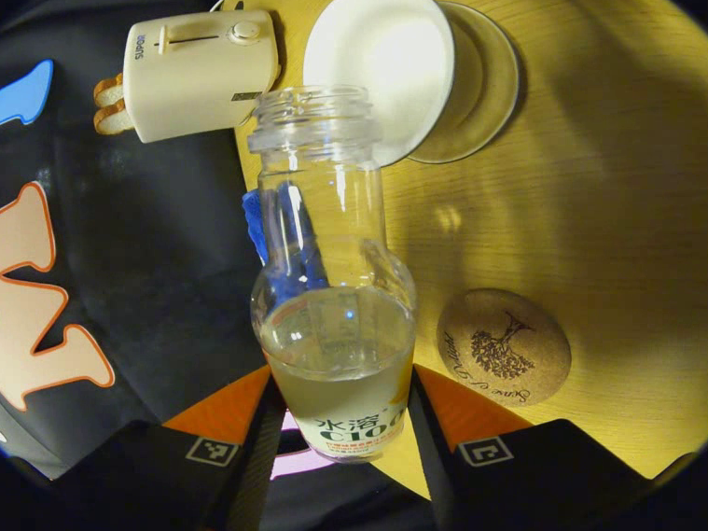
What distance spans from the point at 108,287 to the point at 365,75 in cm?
45.1

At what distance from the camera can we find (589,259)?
0.095 meters

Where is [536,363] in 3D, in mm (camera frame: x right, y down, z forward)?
(95, 60, 127)

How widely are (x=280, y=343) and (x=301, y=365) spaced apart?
1.0cm

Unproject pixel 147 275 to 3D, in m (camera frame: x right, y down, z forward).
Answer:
(-0.308, 0.023, 0.371)

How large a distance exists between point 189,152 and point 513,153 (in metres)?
0.461

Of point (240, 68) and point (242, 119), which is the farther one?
point (242, 119)

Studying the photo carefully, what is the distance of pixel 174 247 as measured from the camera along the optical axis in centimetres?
39.7

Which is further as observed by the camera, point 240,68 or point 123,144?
point 123,144

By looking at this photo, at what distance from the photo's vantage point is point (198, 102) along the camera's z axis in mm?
219

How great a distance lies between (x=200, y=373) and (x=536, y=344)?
0.485 meters

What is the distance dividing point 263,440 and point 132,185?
451 millimetres

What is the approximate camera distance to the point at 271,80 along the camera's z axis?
0.228 meters

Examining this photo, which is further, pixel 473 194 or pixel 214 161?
pixel 214 161

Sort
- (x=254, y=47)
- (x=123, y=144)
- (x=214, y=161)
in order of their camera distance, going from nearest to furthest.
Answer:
(x=254, y=47) < (x=123, y=144) < (x=214, y=161)

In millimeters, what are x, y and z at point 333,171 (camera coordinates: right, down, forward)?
(-6, -29, 77)

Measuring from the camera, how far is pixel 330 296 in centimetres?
8.6

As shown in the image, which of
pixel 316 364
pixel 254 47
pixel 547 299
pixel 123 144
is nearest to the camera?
pixel 316 364

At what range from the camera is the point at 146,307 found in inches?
14.59

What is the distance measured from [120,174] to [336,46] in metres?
0.418

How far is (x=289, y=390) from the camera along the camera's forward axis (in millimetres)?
100

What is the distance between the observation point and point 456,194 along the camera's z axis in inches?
5.60

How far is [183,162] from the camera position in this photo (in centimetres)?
39.0
